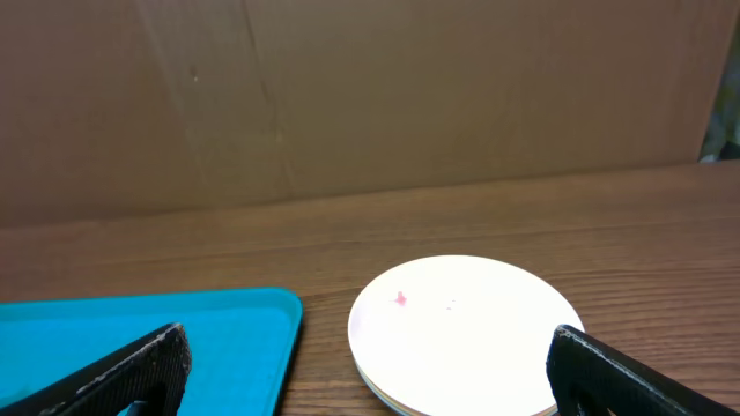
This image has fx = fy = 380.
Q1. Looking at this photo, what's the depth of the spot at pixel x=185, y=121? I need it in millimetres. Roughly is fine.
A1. 597 millimeters

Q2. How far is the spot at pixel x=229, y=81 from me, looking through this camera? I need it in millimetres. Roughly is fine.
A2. 561 millimeters

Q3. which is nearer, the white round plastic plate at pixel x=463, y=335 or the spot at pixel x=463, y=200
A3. the white round plastic plate at pixel x=463, y=335

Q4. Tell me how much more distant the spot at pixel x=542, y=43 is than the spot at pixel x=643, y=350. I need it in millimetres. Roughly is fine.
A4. 211 millimeters

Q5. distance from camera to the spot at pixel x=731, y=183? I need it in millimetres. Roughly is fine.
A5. 496 millimeters

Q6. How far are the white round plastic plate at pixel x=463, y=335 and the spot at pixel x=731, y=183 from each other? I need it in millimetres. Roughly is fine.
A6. 467 millimeters

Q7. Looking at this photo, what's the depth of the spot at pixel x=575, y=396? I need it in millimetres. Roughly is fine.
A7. 83 millimeters

